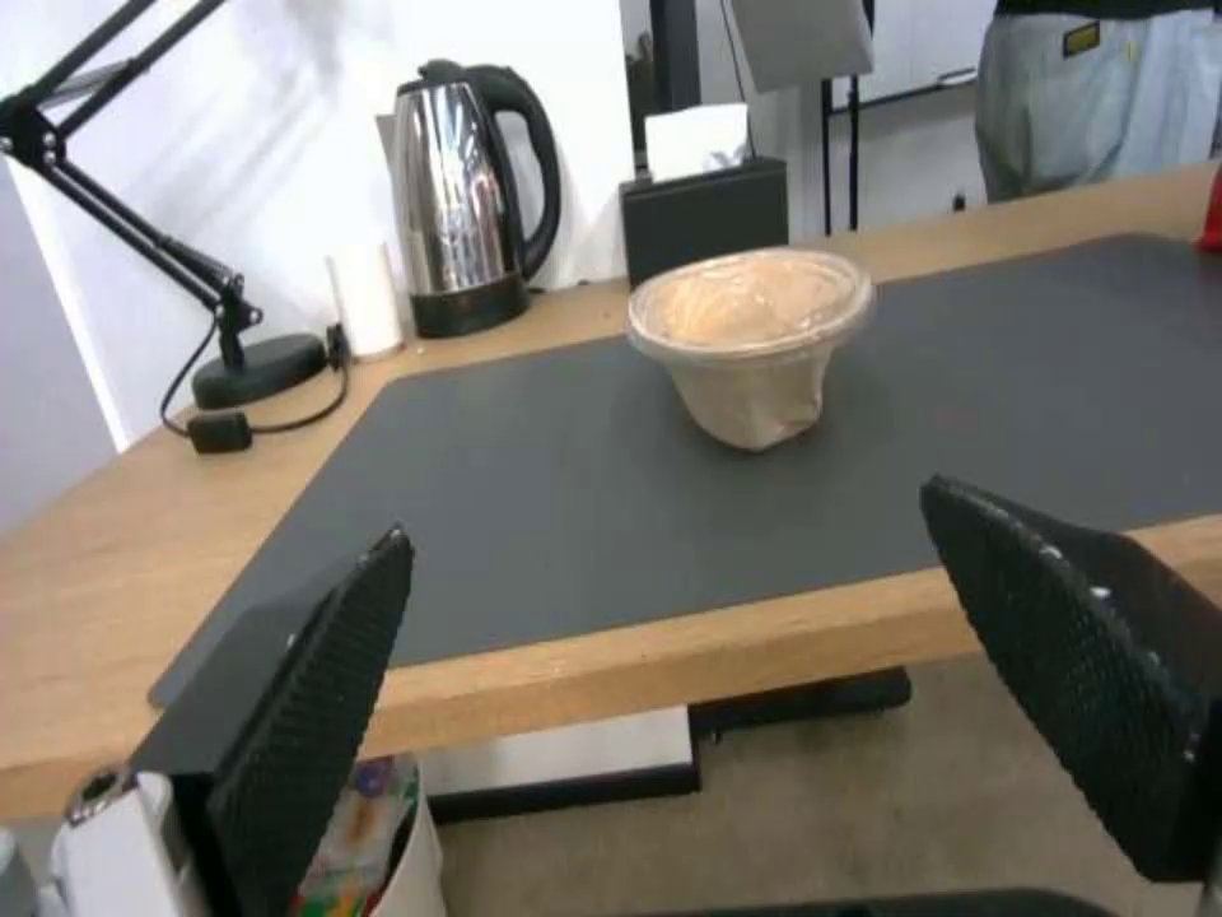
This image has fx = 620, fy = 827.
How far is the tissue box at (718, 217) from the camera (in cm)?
75.4
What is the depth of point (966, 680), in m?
1.398
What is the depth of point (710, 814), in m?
1.227
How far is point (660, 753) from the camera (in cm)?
129.1
